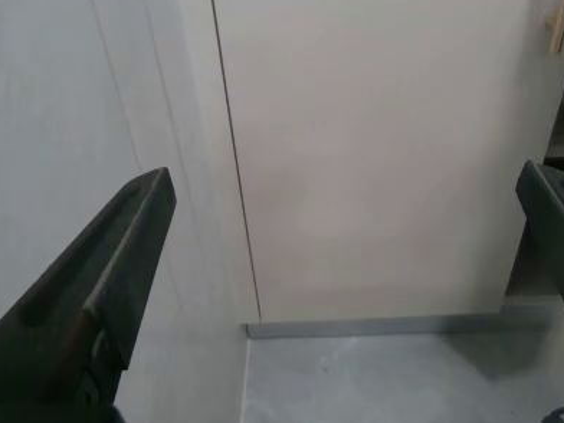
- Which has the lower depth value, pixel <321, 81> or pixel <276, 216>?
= pixel <321, 81>
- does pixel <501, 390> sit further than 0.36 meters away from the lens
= yes
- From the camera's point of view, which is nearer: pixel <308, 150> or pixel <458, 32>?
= pixel <458, 32>
